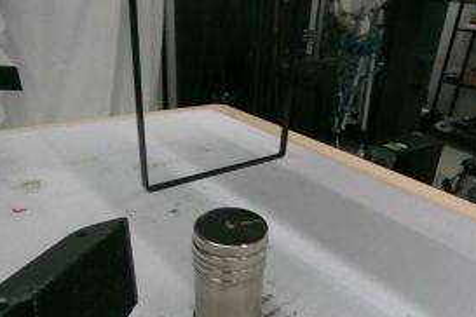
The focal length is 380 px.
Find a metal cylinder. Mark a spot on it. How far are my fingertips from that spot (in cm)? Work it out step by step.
Where the fingertips would meet: pixel (312, 230), depth ~ 11.2 cm
Metal cylinder: pixel (229, 232), depth ~ 19.8 cm
Forward = object depth - fingertip depth = 19.8 - 11.2 = 8.6 cm
Right of the fingertips ~ -3.6 cm
Down from the fingertips ~ 0.6 cm
Straight-line distance = sqrt(forward**2 + right**2 + down**2) = sqrt(8.6**2 + (-3.6)**2 + 0.6**2) = 9.3 cm
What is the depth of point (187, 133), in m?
0.57
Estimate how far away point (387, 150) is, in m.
1.62
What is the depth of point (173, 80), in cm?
195.5
